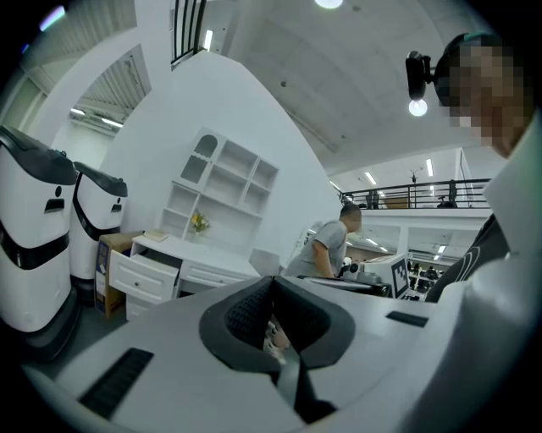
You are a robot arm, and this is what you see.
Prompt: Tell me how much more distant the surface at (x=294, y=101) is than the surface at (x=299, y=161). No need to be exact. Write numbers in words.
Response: five feet

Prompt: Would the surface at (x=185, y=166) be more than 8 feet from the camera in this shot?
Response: nope

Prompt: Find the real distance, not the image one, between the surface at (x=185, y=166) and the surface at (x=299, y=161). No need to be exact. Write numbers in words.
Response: five feet

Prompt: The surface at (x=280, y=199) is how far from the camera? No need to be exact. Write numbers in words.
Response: six feet

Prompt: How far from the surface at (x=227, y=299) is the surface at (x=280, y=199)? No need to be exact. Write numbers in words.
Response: six feet

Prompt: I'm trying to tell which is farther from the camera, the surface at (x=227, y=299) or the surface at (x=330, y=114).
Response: the surface at (x=330, y=114)

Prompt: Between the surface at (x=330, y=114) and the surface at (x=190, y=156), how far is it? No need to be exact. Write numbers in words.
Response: sixteen feet

